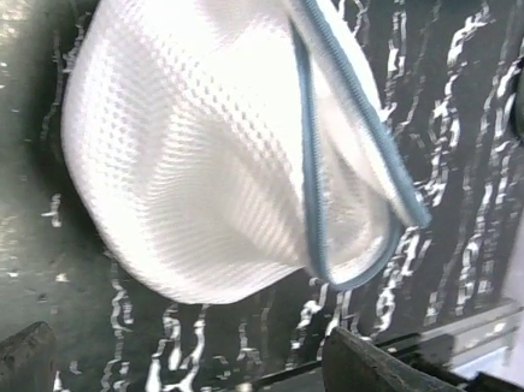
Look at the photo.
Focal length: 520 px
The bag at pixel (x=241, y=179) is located 66 millimeters from the end effector's fingertips.
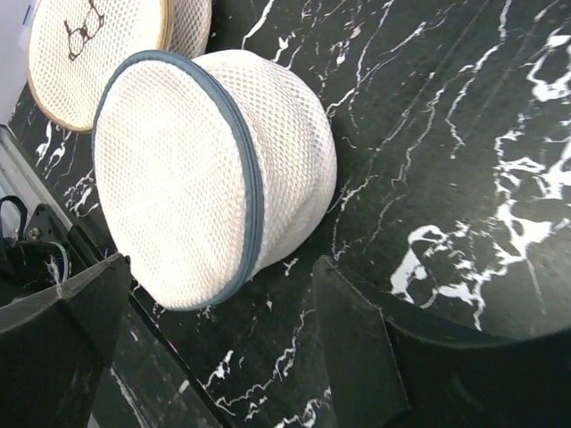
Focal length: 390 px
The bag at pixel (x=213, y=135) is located 72 millimeters from the end effector's fingertips.
